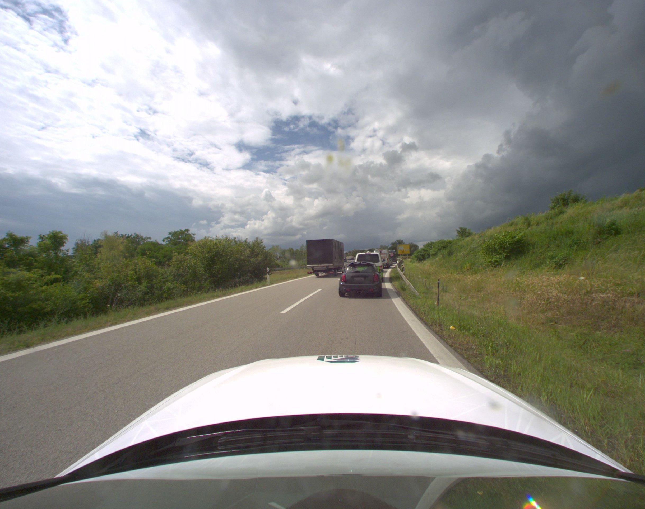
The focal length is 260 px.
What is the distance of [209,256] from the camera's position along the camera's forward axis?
20216 mm

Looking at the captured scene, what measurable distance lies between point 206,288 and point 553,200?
1977 inches

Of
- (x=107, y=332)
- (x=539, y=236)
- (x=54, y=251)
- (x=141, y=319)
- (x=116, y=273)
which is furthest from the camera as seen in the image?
(x=116, y=273)

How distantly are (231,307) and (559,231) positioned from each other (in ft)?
60.4

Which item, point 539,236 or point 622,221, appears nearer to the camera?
point 622,221

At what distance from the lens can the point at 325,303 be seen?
8.98 meters

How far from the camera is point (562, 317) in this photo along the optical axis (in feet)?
18.8

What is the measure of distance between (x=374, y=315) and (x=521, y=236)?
15.2 meters

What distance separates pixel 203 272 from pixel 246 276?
3.88m

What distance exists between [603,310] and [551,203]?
45.5 m

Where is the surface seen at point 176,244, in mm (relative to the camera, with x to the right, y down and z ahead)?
(-35642, -2319, 64605)

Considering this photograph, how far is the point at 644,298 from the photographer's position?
4892 millimetres

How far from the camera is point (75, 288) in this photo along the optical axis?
1173 cm

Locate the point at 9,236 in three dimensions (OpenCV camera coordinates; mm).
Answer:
(-14877, -815, 12974)

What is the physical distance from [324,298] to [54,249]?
13.8 metres

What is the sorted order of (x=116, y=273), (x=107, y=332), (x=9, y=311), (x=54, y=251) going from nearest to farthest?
(x=107, y=332)
(x=9, y=311)
(x=54, y=251)
(x=116, y=273)

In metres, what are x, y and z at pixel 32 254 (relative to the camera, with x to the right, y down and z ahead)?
(-13.94, -0.01, 13.06)

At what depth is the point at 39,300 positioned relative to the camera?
990cm

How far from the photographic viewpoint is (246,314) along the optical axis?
741 cm

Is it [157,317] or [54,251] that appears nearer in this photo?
[157,317]

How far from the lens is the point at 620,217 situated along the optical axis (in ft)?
41.7

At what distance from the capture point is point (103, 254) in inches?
2225

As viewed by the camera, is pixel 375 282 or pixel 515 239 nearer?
pixel 375 282
